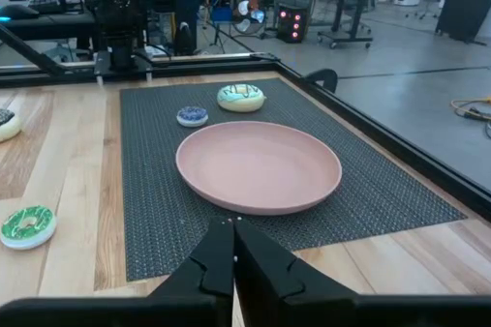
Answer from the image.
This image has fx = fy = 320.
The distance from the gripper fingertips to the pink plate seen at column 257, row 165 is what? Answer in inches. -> 11.9
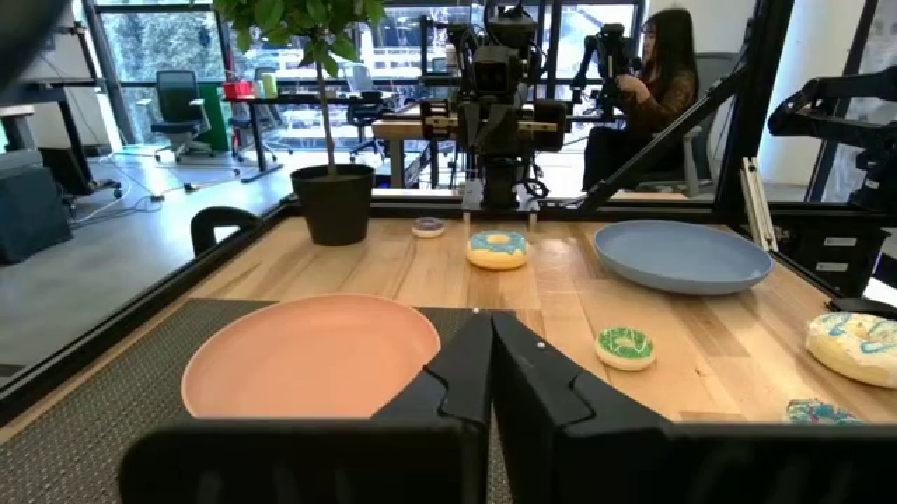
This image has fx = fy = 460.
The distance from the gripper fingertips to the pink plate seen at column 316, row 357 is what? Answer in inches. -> 12.3
